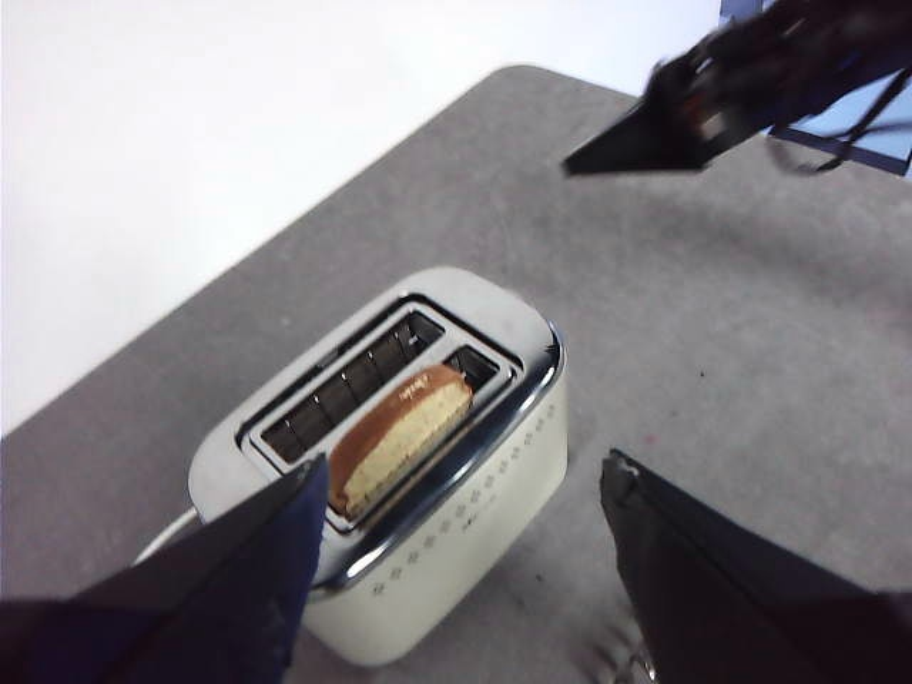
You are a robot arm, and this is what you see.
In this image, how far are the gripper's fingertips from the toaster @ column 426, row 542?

approximately 0.284 meters

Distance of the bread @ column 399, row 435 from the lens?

approximately 0.374 meters

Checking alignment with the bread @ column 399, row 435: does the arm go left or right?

left

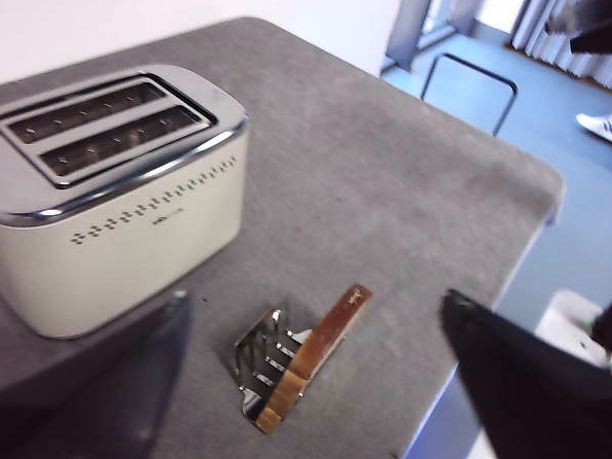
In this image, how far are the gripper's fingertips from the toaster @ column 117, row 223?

approximately 0.303 meters

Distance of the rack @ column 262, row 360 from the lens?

approximately 0.477 meters

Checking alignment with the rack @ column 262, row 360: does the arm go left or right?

left

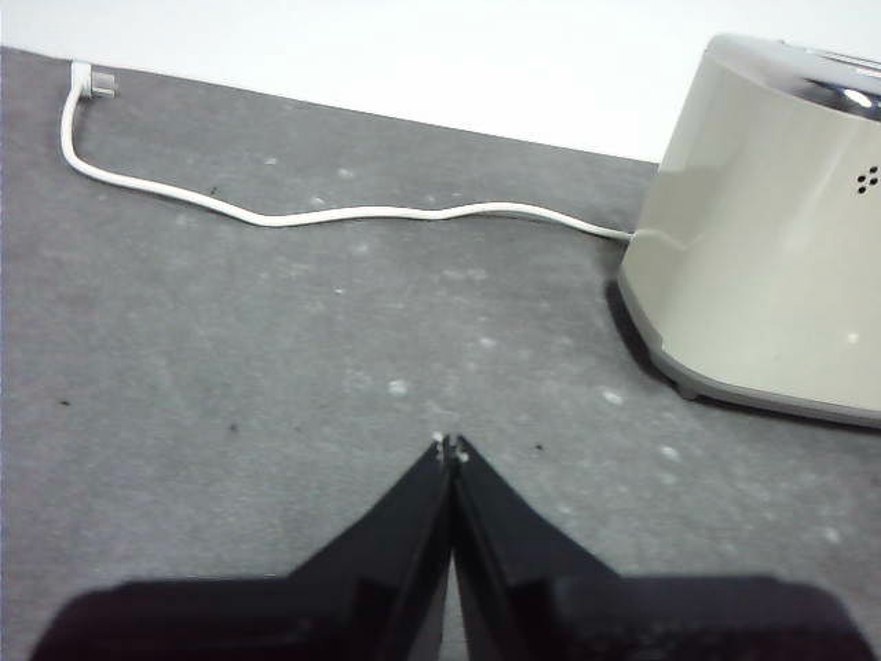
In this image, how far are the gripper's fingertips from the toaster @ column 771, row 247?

approximately 0.241 meters

